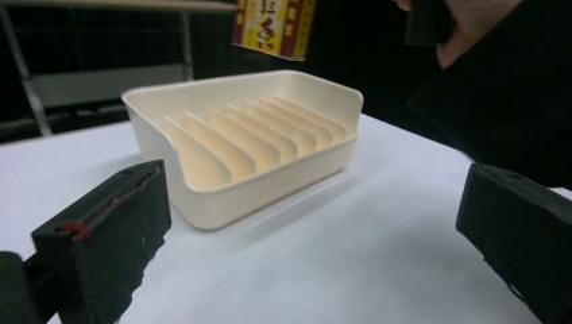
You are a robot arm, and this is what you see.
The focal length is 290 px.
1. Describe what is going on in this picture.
A cream plastic tray with a row of raised ribs sits on a white tabletop, between the dark jaws of a gripper. A small yellow and dark red box hangs above it at the top edge, and a person's hand and dark sleeve are at the upper right. The background is dark, with what looks like another table behind.
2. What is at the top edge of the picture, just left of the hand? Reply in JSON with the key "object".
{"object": "small yellow and dark red box with printed writing"}
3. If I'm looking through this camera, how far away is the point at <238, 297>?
~203 millimetres.
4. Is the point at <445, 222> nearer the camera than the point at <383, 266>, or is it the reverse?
The point at <383, 266>.
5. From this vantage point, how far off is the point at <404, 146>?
~444 millimetres.
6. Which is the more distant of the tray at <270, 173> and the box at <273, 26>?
The tray.
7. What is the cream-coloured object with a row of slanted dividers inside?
A ribbed plastic tray
